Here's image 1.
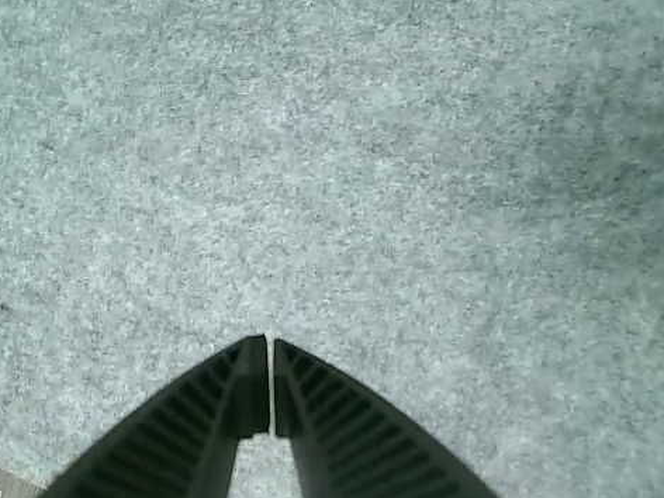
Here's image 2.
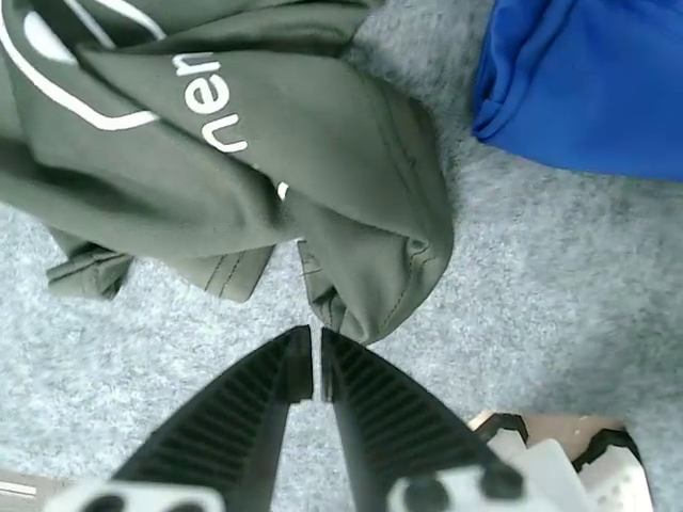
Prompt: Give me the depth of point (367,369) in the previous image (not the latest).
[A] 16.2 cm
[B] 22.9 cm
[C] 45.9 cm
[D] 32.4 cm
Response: B

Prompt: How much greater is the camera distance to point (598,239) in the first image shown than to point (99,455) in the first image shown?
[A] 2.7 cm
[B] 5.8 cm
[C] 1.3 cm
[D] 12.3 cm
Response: D

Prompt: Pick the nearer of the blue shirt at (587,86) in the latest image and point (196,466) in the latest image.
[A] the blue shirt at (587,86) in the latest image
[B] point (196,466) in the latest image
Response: B

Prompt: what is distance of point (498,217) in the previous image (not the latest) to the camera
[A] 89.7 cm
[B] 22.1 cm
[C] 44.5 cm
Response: B

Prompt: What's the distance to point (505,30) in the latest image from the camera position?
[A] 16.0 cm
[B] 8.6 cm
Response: A

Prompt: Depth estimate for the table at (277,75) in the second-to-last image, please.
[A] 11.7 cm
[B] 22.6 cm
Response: B

